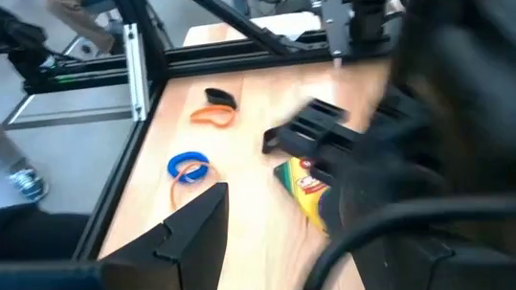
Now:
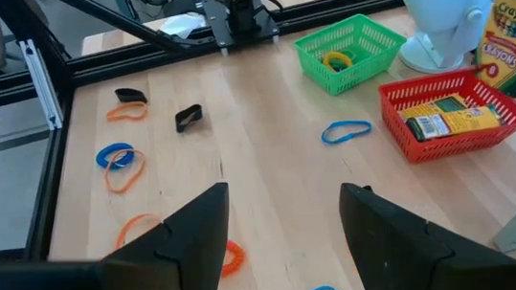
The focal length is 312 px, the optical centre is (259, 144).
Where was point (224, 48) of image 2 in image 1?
[338, 58]
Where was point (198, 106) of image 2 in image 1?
[293, 126]
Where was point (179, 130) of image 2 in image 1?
[265, 151]
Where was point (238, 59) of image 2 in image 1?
[352, 74]
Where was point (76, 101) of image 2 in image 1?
[165, 94]
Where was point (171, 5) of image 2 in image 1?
[285, 4]
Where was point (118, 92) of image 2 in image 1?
[208, 91]
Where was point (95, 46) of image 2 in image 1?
[198, 37]
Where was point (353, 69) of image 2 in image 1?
out of view
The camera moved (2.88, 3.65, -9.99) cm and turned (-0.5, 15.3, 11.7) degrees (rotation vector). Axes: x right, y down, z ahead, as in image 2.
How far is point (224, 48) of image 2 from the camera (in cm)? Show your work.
Same point in image 1: (338, 58)
Lens distortion: small
Corrected for the turn = (338, 58) rotated by (0.5, -15.3, -11.7) degrees = (235, 52)
Disparity in x = 235 - 224 = 11 px
Pixels from centre = 235 - 259 = -24 px
Depth = (focal length * move right - pixels from centre * move ahead) / disparity = (312 * 2.88 - (-24) * (-9.99)) / 11 = (898.56 - 239.76) / 11 = 658.8 / 11 = 59.9 cm
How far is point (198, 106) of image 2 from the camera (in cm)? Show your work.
Same point in image 1: (293, 126)
Lens distortion: small
Corrected for the turn = (293, 126) rotated by (0.5, -15.3, -11.7) degrees = (205, 125)
Disparity in y = 125 - 106 = 19 px
Pixels from centre = 125 - 144 = -19 px
Depth = (focal length * move down - pixels from centre * move ahead) / disparity = (312 * 3.65 - (-19) * (-9.99)) / 19 = (1138.8 - 189.81) / 19 = 948.99 / 19 = 49.9 cm
